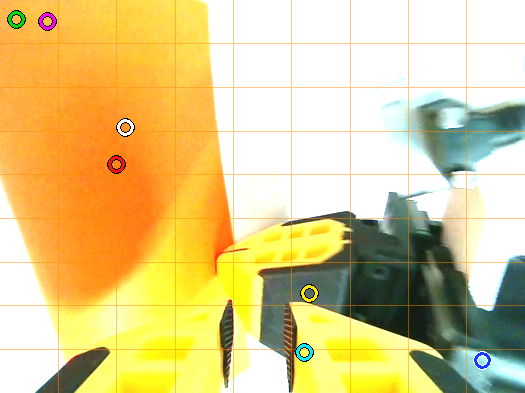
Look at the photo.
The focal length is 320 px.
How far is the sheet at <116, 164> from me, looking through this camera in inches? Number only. 4.9
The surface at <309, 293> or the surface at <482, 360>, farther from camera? surface at <309, 293>
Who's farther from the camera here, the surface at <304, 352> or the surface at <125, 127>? surface at <125, 127>
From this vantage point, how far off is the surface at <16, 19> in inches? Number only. 3.9
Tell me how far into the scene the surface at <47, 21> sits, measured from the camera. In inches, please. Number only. 4.1
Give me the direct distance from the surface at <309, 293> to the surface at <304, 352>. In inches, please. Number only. 2.2
